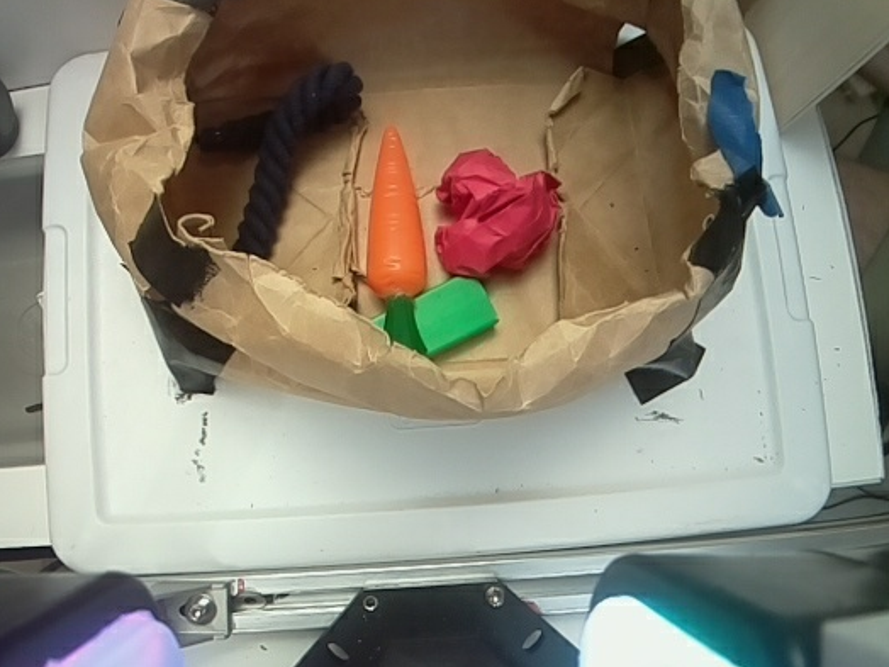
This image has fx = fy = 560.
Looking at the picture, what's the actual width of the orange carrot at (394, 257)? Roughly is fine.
23 mm
